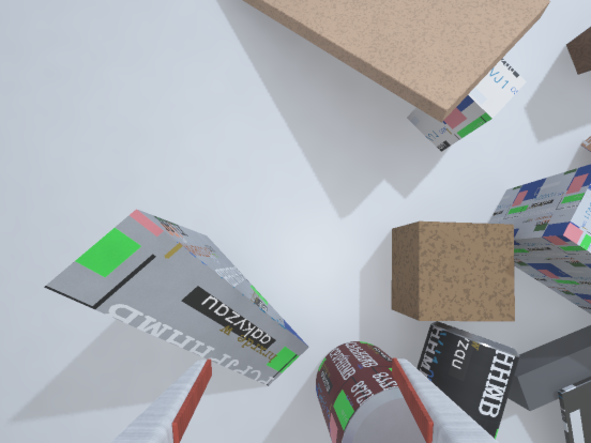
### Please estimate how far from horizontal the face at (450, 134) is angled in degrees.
90

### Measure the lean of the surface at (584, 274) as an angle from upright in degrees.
0

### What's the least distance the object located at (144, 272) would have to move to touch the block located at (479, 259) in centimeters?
8.3

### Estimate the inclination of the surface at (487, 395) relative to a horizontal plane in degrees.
0

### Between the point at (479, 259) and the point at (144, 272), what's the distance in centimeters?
23.2

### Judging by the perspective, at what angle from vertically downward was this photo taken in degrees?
8

